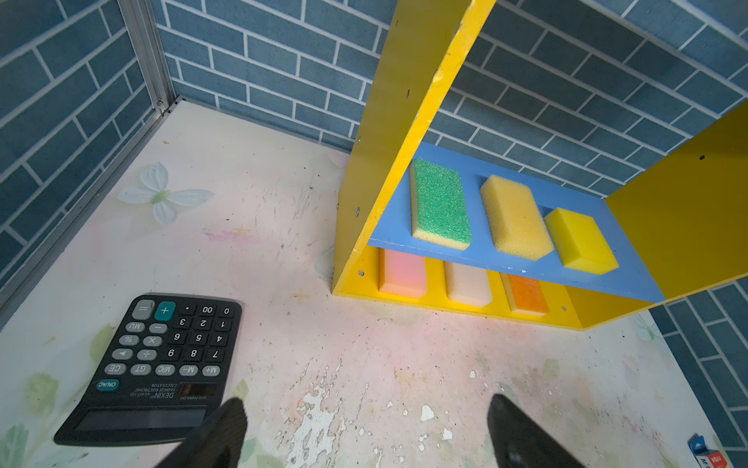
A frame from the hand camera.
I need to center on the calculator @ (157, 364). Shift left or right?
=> left
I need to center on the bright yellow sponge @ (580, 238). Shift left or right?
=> right
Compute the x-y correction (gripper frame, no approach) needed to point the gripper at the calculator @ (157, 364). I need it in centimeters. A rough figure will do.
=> left: 21 centimeters, down: 13 centimeters
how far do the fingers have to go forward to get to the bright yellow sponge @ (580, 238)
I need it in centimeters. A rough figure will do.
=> 27 centimeters
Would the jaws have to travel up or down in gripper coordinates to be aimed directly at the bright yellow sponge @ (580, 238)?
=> down
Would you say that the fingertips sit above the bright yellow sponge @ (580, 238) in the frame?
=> no
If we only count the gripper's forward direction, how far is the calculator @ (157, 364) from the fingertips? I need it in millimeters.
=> 142 millimeters
